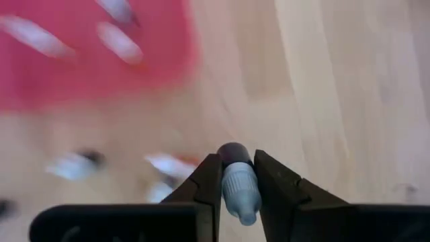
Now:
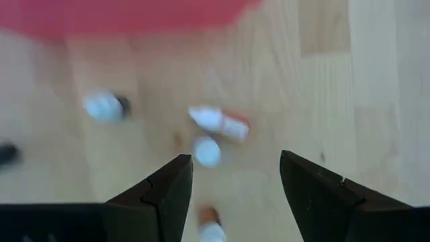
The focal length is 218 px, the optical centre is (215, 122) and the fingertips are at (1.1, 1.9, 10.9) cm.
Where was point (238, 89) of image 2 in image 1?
[191, 135]
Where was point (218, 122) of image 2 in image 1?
[172, 167]
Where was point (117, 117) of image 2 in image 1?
[89, 171]
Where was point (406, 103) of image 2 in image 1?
[352, 136]
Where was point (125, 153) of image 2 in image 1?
[99, 199]
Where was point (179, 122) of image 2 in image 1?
[143, 169]
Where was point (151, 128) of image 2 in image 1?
[120, 175]
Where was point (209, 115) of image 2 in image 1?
[165, 162]
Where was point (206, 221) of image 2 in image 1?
out of view
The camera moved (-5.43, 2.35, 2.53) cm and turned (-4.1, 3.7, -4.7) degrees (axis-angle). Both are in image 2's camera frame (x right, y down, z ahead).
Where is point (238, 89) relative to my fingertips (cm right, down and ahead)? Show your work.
Match in image 1: (191, 135)
Lens distortion: small
Without the rotation = (191, 135) rotated by (4.1, -3.7, 4.7) degrees = (176, 117)
Disparity in x = 176 - 238 = -62 px
Pixels from centre = 176 - 215 = -39 px
Depth = (focal length * move right - pixels from centre * move ahead) / disparity = (218 * (-5.43) - (-39) * 2.53) / (-62) = (-1183.74 - (-98.67)) / (-62) = -1085.07 / (-62) = 17.5 cm
Right of the camera = (x - centre x) * depth / focal length = (238 - 215) * 17.5 / 218 = 1.8 cm
Down from the camera = (y - centre y) * depth / focal length = (89 - 122) * 17.5 / 218 = -2.6 cm
From the fingertips = (right, down, depth) - fingertips = (1.8, -2.6, 17.5) - (1.1, 1.9, 10.9) = (0.7, -4.5, 6.6) cm
Between the fingers? no
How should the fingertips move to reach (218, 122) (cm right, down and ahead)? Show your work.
Match in image 1: (172, 167)
Lens distortion: small
Without the rotation = (172, 167) rotated by (4.1, -3.7, 4.7) degrees = (155, 147)
Disparity in x = 155 - 218 = -63 px
Pixels from centre = 155 - 215 = -60 px
Depth = (focal length * move right - pixels from centre * move ahead) / disparity = (218 * (-5.43) - (-60) * 2.53) / (-63) = (-1183.74 - (-151.8)) / (-63) = -1031.94 / (-63) = 16.4 cm
Right of the camera = (x - centre x) * depth / focal length = (218 - 215) * 16.4 / 218 = 0.2 cm
Down from the camera = (y - centre y) * depth / focal length = (122 - 122) * 16.4 / 218 = 0.0 cm
From the fingertips = (right, down, depth) - fingertips = (0.2, 0.0, 16.4) - (1.1, 1.9, 10.9) = (-0.9, -1.9, 5.5) cm
Between the fingers? no
